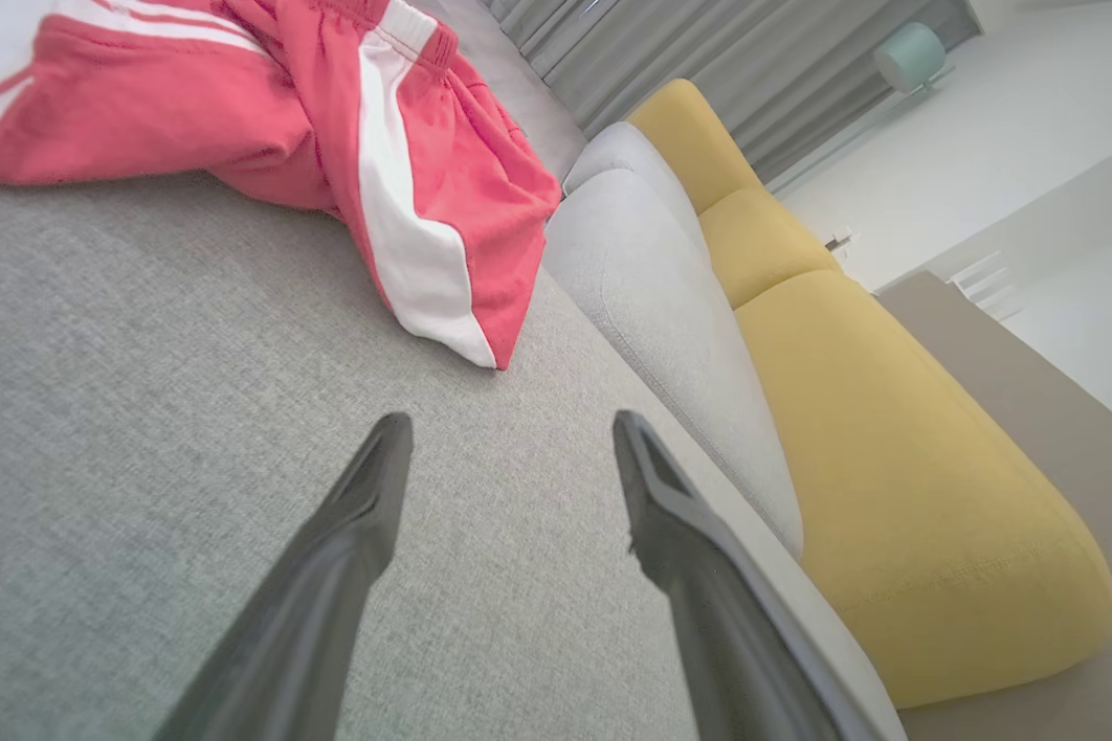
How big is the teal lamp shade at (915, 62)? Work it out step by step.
Physical size ≈ 29.3 cm
Opposite edges: (893, 35), (930, 81)
Size in the image = √((930 − 893)² + (81 − 35)²) = 59 px
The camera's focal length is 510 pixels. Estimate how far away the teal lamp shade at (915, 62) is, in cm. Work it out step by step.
Depth = focal length × physical size / size in the image = 510 × 29.3 / 59 = 253.3 cm
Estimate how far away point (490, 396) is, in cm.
24.8
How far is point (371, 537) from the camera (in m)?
0.080
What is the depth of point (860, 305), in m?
1.286
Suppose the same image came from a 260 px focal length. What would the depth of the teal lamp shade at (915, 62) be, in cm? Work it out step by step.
Depth = focal length × physical size / size in the image = 260 × 29.3 / 59 = 129.1 cm
